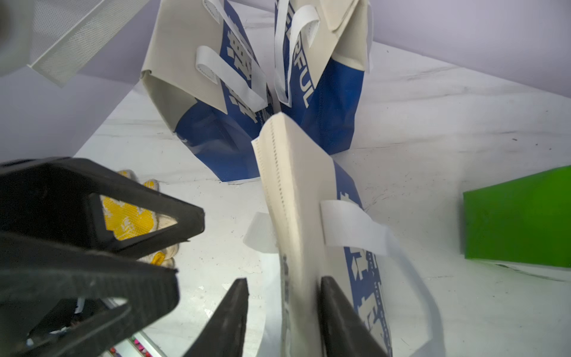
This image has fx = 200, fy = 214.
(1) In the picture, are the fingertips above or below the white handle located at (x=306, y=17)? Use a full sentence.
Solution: In the picture, the fingertips are below the white handle located at (x=306, y=17).
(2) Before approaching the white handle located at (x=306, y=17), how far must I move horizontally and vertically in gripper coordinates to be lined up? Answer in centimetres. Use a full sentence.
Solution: In the gripper's own frame, pointing the fingers straight at the white handle located at (x=306, y=17) calls for a shift of 2.2 centimetres to the right and 12.8 centimetres up.
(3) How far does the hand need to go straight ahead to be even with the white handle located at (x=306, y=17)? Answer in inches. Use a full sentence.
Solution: Along the tool axis, the white handle located at (x=306, y=17) sits beyond the tool tip by 7.0 inches.
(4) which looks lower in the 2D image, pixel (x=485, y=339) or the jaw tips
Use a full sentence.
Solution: Pixel (x=485, y=339) is lower in the 2D image.
